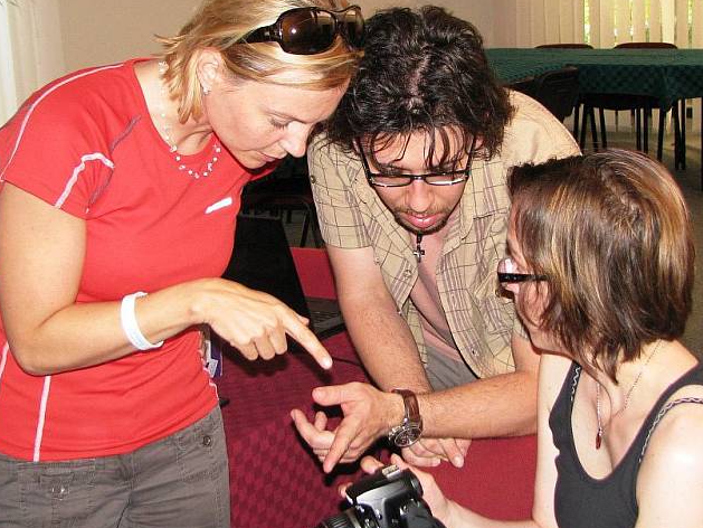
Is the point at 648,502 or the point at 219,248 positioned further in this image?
the point at 219,248

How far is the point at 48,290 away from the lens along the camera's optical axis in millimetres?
1243

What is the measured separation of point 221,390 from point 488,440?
22.1 inches

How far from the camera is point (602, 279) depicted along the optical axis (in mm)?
1307

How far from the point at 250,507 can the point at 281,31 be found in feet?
3.05

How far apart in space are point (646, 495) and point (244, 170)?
2.60ft

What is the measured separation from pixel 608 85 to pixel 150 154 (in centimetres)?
586

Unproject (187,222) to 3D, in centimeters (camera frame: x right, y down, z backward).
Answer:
(-25, -6, -146)

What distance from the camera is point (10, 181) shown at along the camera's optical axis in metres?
1.23

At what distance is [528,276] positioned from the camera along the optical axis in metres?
1.38

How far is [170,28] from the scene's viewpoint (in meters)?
7.23

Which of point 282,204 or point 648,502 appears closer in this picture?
point 648,502

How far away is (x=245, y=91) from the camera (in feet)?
4.43

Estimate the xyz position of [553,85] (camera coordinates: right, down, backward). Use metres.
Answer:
(1.31, -1.15, -6.25)

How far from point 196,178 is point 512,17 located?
27.6 ft

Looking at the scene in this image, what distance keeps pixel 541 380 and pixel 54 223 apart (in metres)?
0.80

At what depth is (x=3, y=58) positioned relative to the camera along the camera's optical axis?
6529 mm

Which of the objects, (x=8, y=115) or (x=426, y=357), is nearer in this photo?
(x=426, y=357)

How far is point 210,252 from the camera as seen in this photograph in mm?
1518

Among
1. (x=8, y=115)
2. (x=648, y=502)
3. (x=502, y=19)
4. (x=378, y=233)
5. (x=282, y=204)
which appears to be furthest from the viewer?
(x=502, y=19)

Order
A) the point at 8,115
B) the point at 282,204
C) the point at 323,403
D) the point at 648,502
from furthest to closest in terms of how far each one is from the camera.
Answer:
the point at 8,115
the point at 282,204
the point at 323,403
the point at 648,502

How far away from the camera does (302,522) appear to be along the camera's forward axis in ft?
6.33

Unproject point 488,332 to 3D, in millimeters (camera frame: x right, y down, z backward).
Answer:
(276, 138, -1939)
